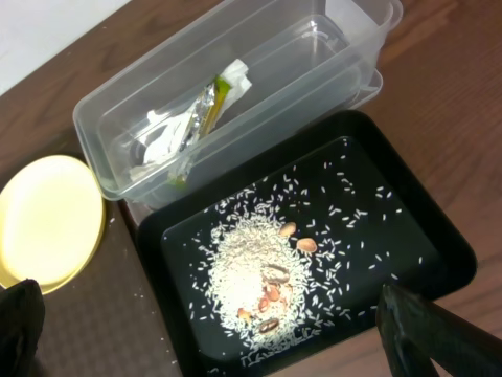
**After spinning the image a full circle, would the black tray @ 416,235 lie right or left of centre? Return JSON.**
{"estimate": "right"}

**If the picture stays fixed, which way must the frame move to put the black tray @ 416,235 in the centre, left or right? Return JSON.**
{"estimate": "right"}

